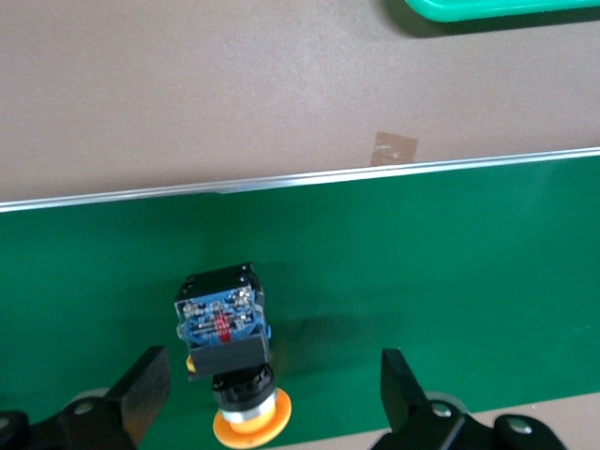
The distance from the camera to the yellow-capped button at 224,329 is 14.9 cm.
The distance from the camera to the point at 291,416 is 20.1 cm.
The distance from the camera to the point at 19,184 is 21.7 cm.
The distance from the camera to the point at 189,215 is 16.6 cm.
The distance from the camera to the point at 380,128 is 23.4 cm.
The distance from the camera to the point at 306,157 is 23.3 cm.
